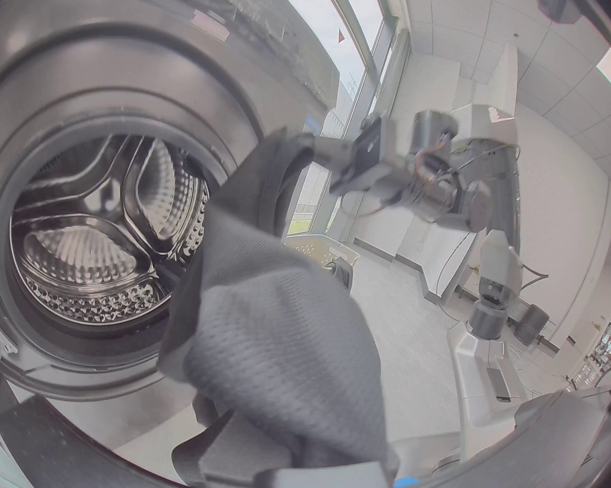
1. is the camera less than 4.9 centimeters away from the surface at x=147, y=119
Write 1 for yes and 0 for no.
0
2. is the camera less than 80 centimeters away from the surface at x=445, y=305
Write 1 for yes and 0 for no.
0
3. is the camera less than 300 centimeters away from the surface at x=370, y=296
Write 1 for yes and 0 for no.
1
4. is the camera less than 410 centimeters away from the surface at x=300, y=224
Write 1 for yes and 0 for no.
1
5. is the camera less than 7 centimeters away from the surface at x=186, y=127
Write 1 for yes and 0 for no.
0
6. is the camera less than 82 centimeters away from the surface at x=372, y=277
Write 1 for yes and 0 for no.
0
